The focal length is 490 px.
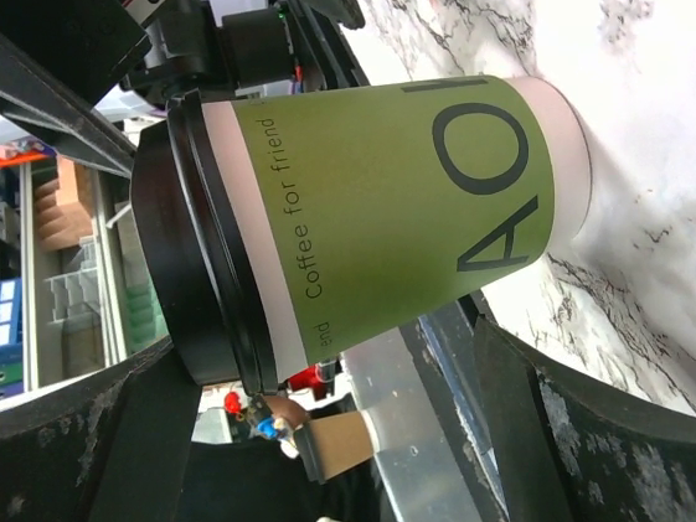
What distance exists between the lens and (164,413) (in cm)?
11.0

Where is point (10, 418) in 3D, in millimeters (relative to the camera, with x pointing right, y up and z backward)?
(-55, -26, -80)

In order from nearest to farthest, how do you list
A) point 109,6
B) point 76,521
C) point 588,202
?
1. point 76,521
2. point 588,202
3. point 109,6

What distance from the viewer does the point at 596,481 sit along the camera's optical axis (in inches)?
2.72

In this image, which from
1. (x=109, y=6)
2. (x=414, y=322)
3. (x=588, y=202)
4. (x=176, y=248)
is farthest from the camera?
(x=414, y=322)

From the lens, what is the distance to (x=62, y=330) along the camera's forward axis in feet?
8.29

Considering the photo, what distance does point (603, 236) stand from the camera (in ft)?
0.47

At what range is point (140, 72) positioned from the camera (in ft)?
1.27

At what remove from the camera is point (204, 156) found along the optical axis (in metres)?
0.11

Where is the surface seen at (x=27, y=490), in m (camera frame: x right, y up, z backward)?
(-0.043, -0.031, -0.066)

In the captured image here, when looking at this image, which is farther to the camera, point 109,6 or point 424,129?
point 109,6

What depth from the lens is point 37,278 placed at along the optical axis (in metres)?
2.58

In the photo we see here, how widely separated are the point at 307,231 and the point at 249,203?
15mm

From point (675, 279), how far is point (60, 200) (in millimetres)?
3062

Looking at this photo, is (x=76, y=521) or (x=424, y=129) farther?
(x=424, y=129)

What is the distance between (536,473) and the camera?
9.3 cm

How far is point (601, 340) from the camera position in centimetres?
15.9

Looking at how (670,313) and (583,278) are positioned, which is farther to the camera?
(583,278)

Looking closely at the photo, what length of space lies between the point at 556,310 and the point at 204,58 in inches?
13.72

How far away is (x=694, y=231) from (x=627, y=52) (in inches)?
1.86

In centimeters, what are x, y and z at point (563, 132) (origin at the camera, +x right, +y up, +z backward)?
(6.4, 3.8, -14.1)

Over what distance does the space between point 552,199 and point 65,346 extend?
2839 millimetres

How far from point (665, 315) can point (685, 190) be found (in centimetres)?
3.6
